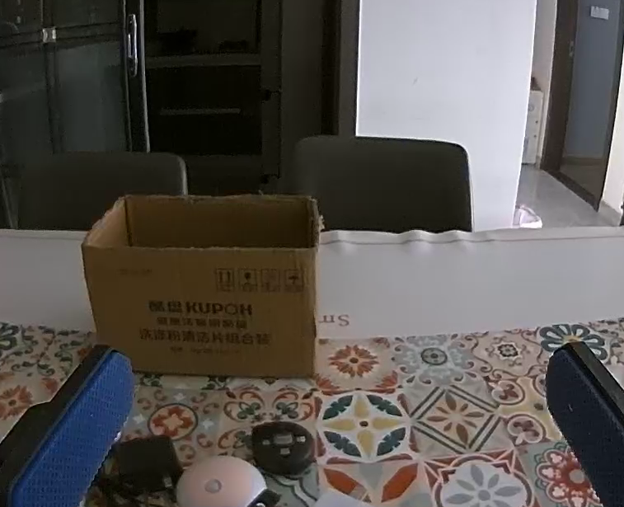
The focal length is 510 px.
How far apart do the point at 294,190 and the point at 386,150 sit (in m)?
0.201

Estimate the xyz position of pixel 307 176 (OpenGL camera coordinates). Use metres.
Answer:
(-0.008, 0.153, -1.009)

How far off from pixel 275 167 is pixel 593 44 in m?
2.550

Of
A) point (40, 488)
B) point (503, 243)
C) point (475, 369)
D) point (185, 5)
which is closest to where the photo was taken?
point (40, 488)

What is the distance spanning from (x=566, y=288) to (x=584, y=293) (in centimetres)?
2.9

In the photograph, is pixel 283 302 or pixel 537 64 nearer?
pixel 283 302

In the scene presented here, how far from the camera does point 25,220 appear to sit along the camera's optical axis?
35.09 inches

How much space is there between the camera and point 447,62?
1.495 m

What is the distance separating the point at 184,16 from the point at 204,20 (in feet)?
0.417

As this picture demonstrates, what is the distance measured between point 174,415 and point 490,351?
0.354m

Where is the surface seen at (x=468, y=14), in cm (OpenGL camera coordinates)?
(49.4, 75.1, -142.7)

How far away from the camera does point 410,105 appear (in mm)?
1558

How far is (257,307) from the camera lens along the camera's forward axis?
1.557ft

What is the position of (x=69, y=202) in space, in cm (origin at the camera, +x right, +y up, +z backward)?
(-46.1, 8.8, -88.6)

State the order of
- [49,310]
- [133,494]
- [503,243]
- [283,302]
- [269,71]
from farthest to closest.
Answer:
[269,71] → [503,243] → [49,310] → [283,302] → [133,494]

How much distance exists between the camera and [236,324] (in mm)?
483

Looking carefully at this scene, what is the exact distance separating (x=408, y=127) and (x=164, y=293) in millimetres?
1293

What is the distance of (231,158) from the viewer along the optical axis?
10.572ft

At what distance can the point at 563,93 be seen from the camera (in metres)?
3.342

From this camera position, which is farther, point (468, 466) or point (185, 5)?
point (185, 5)

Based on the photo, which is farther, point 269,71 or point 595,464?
point 269,71

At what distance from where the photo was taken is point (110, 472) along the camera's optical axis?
0.375m

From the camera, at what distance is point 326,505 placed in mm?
362
